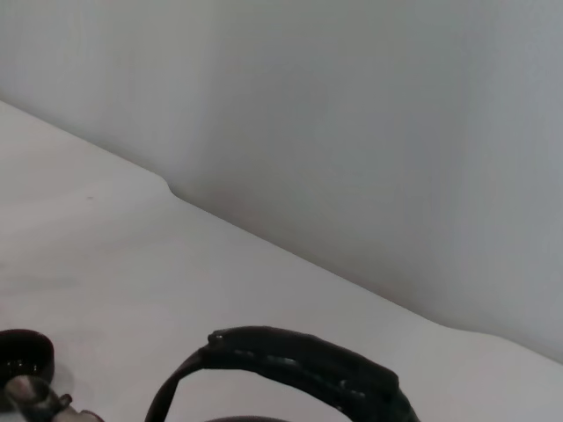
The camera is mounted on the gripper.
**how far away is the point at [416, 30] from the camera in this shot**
The camera is 0.417 m from the point at [416, 30].

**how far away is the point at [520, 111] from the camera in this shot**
The camera is 0.387 m from the point at [520, 111].

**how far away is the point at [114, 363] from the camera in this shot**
The camera is 0.354 m from the point at [114, 363].

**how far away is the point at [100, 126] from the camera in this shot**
The camera is 0.681 m from the point at [100, 126].

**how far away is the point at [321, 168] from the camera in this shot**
The camera is 0.503 m from the point at [321, 168].

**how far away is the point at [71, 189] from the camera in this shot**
The camera is 0.569 m from the point at [71, 189].

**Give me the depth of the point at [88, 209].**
The point at [88, 209] sits about 0.535 m away.

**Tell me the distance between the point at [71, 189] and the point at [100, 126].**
My estimate is 0.141 m.

